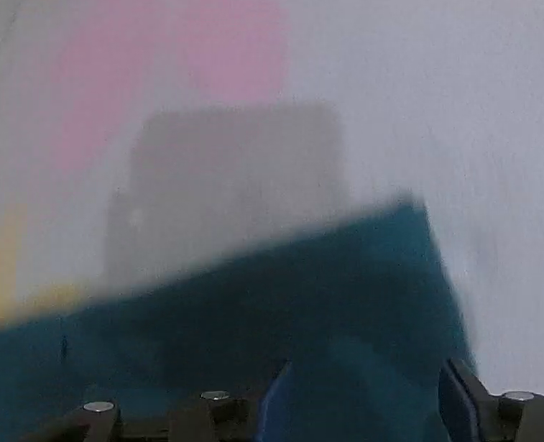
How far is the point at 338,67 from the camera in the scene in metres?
0.254

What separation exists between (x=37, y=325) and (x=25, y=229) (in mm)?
69

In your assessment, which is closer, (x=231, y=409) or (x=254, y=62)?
(x=231, y=409)

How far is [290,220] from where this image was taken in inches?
8.88

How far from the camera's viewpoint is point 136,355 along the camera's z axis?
0.221m

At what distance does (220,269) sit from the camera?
0.743 ft

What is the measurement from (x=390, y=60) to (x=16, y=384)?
245 millimetres

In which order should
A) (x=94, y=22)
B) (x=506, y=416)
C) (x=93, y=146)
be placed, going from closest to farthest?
(x=506, y=416), (x=93, y=146), (x=94, y=22)

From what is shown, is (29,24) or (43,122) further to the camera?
(29,24)

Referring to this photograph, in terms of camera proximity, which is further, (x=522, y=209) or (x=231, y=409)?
(x=522, y=209)

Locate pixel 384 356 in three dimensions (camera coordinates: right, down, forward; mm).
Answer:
(38, 46, 178)

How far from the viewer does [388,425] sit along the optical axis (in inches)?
6.55

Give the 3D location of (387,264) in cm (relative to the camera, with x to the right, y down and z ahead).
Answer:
(4.2, 1.6, 19.4)

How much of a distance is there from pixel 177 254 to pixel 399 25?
153mm

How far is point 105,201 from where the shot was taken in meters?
0.281

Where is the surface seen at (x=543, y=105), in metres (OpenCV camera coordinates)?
(0.112, -0.051, 0.202)

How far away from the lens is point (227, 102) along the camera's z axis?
274mm

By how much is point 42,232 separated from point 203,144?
0.367 feet

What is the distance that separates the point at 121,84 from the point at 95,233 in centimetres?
10.0

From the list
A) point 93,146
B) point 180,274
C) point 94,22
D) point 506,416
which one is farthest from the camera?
point 94,22

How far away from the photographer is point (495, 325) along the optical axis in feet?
0.588

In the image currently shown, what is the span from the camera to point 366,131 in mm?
233

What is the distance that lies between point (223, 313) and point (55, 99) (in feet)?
0.729
